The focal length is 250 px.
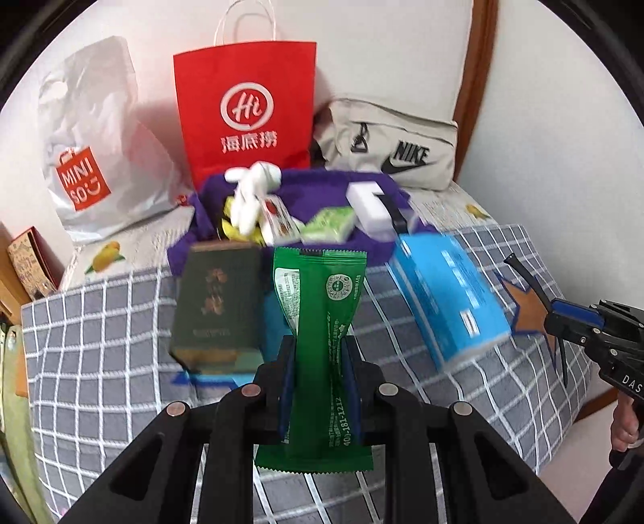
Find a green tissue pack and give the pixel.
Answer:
(330,222)

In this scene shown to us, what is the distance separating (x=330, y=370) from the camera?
11.3 cm

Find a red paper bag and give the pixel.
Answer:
(246, 113)

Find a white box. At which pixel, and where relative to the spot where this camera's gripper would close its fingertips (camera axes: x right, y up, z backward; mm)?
(368,202), offset (76, 149, -216)

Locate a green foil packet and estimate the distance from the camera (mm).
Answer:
(322, 323), 121 mm

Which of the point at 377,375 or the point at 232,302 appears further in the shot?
the point at 232,302

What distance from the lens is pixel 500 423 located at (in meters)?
0.182

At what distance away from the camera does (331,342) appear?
0.121m

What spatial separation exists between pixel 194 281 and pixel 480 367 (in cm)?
32.0

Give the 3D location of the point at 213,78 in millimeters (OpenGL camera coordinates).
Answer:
(-159, 309, -261)

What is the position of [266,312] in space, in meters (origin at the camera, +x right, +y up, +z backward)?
(-0.056, -0.035, -0.263)

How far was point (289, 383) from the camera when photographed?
0.299 ft

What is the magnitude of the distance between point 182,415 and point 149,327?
0.217m

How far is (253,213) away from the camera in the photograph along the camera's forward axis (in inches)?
10.65

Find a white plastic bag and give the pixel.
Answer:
[93, 133]

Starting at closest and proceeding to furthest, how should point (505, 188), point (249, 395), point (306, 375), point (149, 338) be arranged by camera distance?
point (249, 395) → point (306, 375) → point (149, 338) → point (505, 188)

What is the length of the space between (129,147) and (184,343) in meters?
0.296

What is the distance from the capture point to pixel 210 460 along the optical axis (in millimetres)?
47

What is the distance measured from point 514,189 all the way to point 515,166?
0.218ft

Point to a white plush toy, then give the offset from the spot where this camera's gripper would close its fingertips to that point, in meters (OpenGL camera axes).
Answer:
(254,190), offset (-0.077, 0.143, -0.149)

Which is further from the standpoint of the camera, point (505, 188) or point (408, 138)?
point (505, 188)

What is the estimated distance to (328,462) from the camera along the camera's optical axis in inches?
3.49

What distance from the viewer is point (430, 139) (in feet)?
1.420
